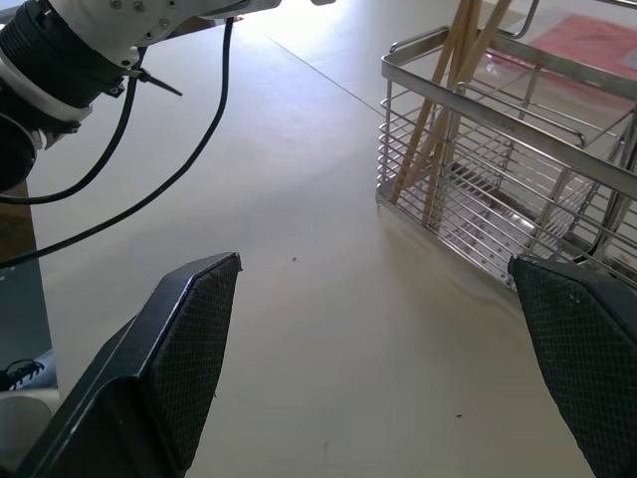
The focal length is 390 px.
Estimate the true distance between point (446,143) and point (275,55).
About 16.8 inches
What is the depth value of point (301,263)?
About 12.8 inches
Measure point (301,263) to point (221,346), straight line.
About 9.4 inches
Estimate the camera's range to point (446,143).
About 10.7 inches
How much distance separates the camera from point (185,336)?
About 2.7 inches
